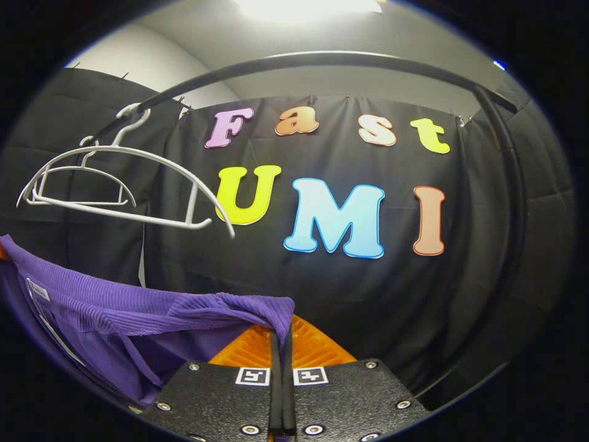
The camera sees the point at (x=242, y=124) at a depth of 103 cm.
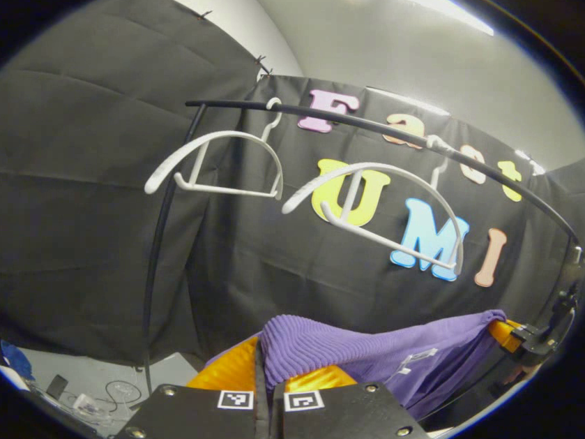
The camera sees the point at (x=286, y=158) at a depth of 106 cm.
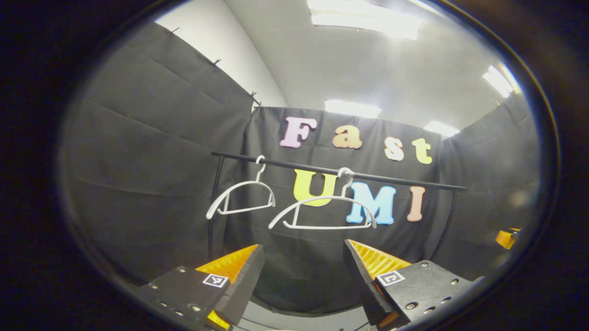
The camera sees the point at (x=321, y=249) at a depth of 89 cm.
